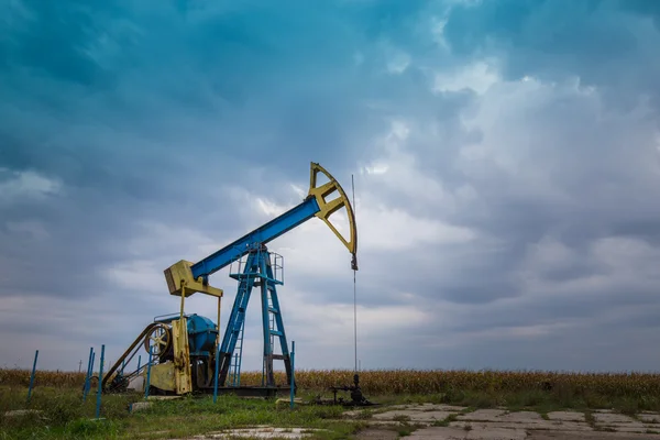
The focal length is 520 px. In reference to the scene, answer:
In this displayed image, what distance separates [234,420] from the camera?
8555mm

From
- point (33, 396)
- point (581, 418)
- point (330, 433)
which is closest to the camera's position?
point (330, 433)

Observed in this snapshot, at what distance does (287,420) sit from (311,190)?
7199 millimetres

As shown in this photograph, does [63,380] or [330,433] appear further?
[63,380]

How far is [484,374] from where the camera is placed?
19281 mm

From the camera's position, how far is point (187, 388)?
45.8 feet

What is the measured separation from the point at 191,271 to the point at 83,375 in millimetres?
12492

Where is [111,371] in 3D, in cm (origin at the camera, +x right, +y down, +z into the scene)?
(-682, 472, 1628)

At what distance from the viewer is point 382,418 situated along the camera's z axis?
30.6ft

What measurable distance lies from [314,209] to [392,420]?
22.4 ft

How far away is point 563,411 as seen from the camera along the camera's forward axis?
11609 mm

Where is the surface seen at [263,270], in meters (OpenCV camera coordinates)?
(-1.90, 1.43, 14.88)

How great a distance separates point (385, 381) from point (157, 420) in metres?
10.5

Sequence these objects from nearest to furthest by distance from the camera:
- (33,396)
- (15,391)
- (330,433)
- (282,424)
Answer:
(330,433) < (282,424) < (33,396) < (15,391)

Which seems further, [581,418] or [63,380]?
[63,380]

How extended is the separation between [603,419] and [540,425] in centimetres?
205

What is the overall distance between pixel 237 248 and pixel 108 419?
23.0 ft

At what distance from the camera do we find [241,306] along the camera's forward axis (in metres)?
14.8

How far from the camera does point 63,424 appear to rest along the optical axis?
27.8 ft

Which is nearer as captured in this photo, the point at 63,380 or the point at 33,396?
the point at 33,396

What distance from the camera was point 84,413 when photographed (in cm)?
975

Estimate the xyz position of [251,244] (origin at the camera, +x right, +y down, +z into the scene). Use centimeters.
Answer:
(-229, 72, 1520)

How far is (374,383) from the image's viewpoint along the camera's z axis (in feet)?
59.6
